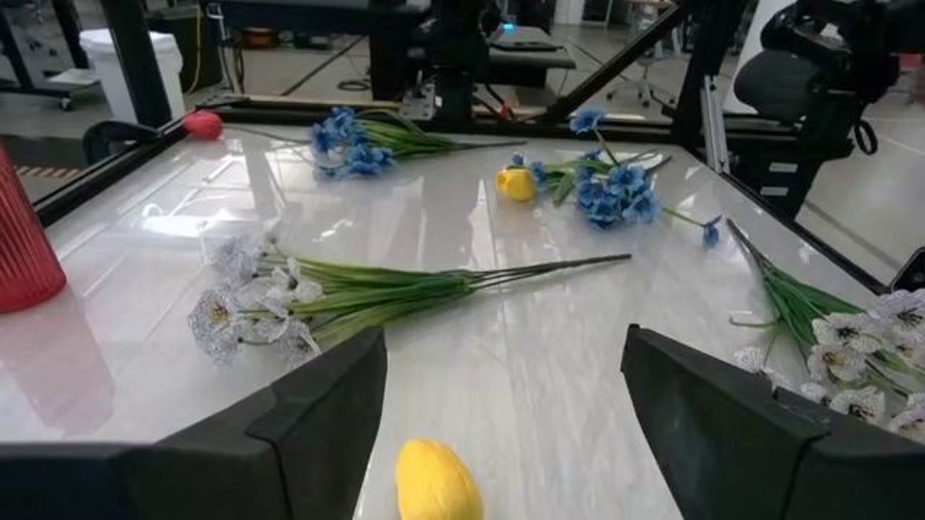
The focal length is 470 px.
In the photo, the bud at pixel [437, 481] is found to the left of the gripper.
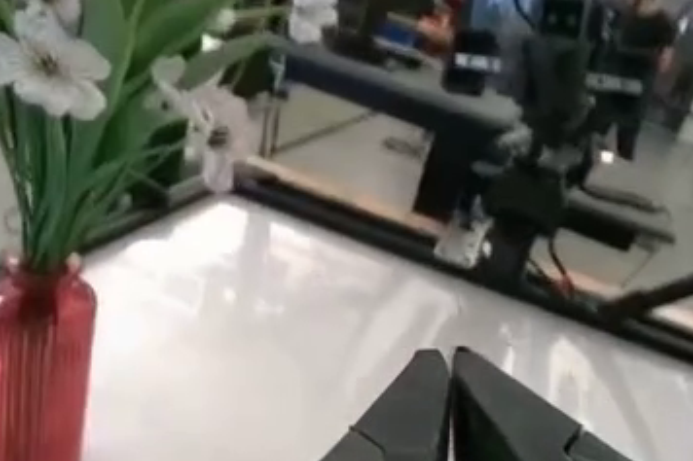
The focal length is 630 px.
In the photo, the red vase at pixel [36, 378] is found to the left of the gripper.
